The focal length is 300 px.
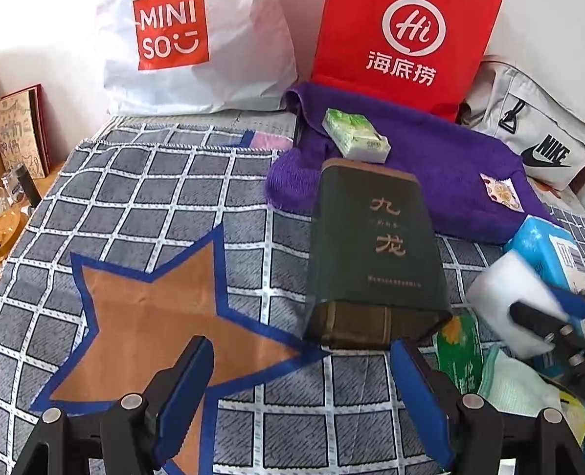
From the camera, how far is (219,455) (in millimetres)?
130

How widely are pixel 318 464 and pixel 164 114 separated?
0.386m

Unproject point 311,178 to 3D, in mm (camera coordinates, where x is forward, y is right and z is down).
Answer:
(235, 15, -47)

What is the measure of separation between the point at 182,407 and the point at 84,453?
1.40 inches

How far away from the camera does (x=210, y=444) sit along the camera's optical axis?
13.3cm

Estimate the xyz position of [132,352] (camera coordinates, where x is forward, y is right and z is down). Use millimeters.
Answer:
(160, -102, 70)

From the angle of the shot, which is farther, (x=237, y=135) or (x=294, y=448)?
(x=237, y=135)

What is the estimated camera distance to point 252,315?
0.191 meters

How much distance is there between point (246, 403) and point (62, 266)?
6.88 inches

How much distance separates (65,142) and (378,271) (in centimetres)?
70.6

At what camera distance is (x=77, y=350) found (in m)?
0.151

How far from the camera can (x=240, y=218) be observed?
24.3cm

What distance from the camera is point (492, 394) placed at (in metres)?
0.124

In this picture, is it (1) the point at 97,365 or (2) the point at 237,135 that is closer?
(1) the point at 97,365

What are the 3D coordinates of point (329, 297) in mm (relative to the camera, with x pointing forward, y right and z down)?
(143, 18, 29)

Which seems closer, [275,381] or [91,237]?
[275,381]

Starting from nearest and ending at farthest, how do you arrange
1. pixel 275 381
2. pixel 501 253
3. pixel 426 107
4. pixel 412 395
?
pixel 412 395 < pixel 275 381 < pixel 501 253 < pixel 426 107

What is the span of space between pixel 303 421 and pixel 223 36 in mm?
331

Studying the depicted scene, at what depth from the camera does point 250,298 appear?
0.651 ft

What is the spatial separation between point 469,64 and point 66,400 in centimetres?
55.1

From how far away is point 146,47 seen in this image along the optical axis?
24.9 centimetres

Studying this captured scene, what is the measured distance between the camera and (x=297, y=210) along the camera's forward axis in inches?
9.95

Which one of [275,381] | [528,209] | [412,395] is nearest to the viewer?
[412,395]
